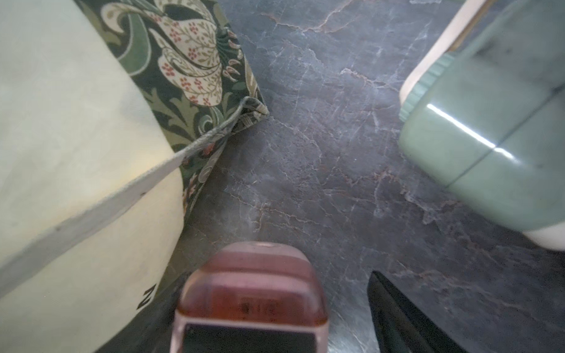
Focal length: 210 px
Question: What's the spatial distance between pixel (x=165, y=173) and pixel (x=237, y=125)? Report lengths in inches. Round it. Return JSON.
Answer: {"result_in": 3}

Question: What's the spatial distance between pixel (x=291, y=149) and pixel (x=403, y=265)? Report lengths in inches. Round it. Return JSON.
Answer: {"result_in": 4}

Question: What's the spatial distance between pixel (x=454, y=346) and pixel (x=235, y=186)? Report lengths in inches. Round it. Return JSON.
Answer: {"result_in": 6}

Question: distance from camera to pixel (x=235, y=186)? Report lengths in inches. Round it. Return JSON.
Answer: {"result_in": 7}

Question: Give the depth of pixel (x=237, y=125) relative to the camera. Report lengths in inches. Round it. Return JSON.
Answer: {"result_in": 7}

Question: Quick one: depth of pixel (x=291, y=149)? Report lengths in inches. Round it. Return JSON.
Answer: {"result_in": 6}

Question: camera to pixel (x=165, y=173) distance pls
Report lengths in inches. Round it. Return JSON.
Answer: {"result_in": 4}

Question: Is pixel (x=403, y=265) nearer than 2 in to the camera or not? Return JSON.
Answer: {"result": false}

